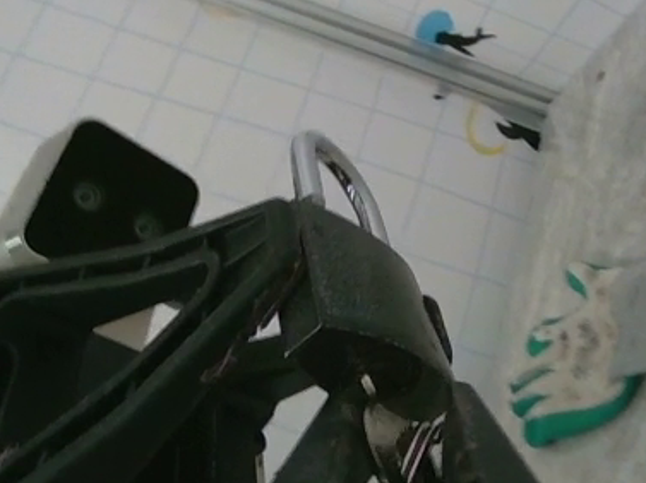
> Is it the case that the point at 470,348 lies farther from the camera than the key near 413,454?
yep
